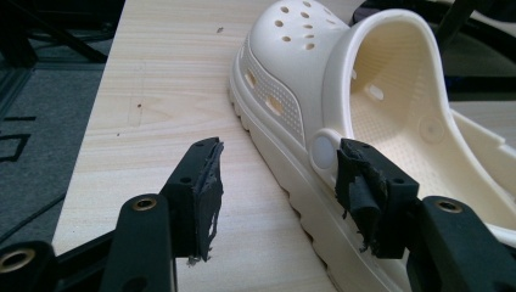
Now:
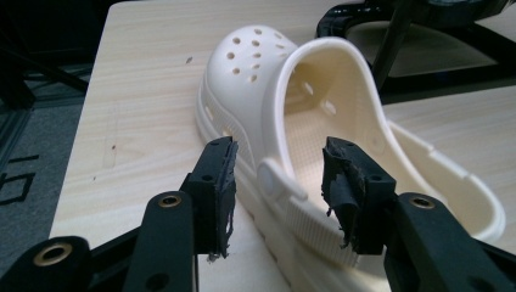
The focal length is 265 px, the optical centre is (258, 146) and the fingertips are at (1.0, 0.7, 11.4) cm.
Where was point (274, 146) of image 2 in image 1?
[336, 116]
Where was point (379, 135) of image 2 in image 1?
[438, 123]
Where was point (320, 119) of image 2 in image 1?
[363, 104]
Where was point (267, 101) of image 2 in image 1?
[332, 66]
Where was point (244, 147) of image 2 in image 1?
[292, 118]
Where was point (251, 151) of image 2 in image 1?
[302, 122]
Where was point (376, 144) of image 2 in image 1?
[433, 132]
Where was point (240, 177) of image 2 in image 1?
[281, 150]
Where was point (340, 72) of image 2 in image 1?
[399, 53]
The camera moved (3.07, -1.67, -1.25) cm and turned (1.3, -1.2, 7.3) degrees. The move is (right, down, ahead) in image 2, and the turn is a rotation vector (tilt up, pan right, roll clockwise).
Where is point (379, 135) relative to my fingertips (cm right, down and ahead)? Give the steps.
Match in image 1: (438, 123)
Lens distortion: small
Corrected for the turn = (438, 123) rotated by (-1.3, 1.2, -7.3) degrees = (442, 105)
Parallax in x = 442 - 379 = 63 px
Pixels from centre = 442 - 258 = 184 px
Depth = (focal length · move right - pixels from centre · move ahead) / parallax = (265 · 3.07 - 184 · (-1.25)) / 63 = (813.55 - (-230)) / 63 = 1043.55 / 63 = 16.6 cm
Right of the camera = (x - centre x) · depth / focal length = (379 - 258) · 16.6 / 265 = 7.6 cm
Down from the camera = (y - centre y) · depth / focal length = (135 - 146) · 16.6 / 265 = -0.7 cm
Offset = (right, down, depth) - fingertips = (7.6, -0.7, 16.6) - (1.0, 0.7, 11.4) = (6.6, -1.4, 5.2) cm
Between the fingers? no
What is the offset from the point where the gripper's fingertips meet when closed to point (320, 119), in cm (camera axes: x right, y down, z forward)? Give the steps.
Match in image 1: (363, 104)
Lens distortion: small
Corrected for the turn = (363, 104) rotated by (-1.3, 1.2, -7.3) degrees = (363, 96)
Parallax in x = 363 - 320 = 43 px
Pixels from centre = 363 - 258 = 105 px
Depth = (focal length · move right - pixels from centre · move ahead) / parallax = (265 · 3.07 - 105 · (-1.25)) / 43 = (813.55 - (-131.25)) / 43 = 944.8 / 43 = 22.0 cm
Right of the camera = (x - centre x) · depth / focal length = (320 - 258) · 22.0 / 265 = 5.1 cm
Down from the camera = (y - centre y) · depth / focal length = (119 - 146) · 22.0 / 265 = -2.2 cm
Offset = (right, down, depth) - fingertips = (5.1, -2.2, 22.0) - (1.0, 0.7, 11.4) = (4.1, -2.9, 10.6) cm
Between the fingers? no
